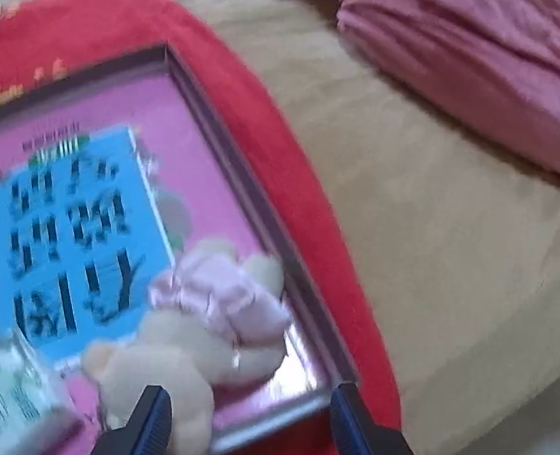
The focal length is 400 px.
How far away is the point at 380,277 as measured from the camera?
216mm

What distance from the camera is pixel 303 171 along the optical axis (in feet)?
0.792

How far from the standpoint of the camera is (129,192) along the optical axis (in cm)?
23.7

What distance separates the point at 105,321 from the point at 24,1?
2.078ft

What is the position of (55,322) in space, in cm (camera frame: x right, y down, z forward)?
(-11.9, 4.7, 18.3)

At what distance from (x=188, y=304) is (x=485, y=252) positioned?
0.187 meters

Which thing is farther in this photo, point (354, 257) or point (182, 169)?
point (182, 169)

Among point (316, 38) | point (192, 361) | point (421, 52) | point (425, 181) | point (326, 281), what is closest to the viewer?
point (192, 361)

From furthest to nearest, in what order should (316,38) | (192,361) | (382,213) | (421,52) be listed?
(316,38) → (421,52) → (382,213) → (192,361)

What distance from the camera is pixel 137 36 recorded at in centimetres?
38.1

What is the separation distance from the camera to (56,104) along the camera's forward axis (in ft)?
0.954

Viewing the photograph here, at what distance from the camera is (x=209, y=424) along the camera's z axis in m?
0.134

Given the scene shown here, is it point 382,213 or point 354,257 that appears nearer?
point 354,257

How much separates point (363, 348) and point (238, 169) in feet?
0.390

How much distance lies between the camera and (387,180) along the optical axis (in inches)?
10.22

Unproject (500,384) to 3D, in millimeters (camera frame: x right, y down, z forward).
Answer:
(137, 90, 204)

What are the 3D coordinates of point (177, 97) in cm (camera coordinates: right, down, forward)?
(-7.8, -10.5, 29.7)

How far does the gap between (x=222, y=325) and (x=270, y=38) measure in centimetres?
33.0

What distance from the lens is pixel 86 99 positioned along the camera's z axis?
29.8 centimetres

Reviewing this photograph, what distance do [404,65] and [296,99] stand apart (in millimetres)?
100

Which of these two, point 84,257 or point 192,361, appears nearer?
point 192,361

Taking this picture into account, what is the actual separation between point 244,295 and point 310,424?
0.065 meters

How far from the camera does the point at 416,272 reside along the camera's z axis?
220 millimetres
